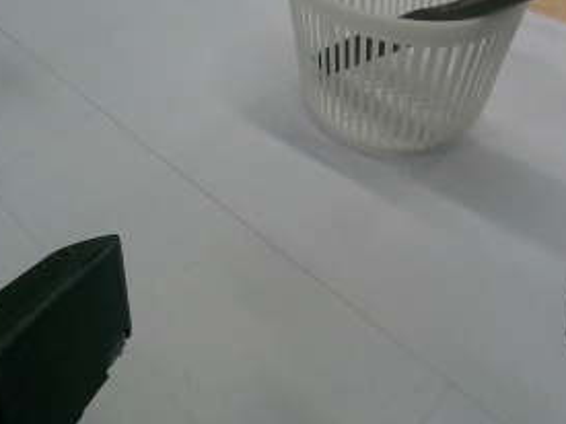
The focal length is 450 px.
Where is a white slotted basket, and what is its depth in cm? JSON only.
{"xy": [398, 75], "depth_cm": 23.4}
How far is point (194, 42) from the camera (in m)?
0.375
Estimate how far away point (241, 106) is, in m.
0.325
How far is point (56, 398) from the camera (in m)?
0.067
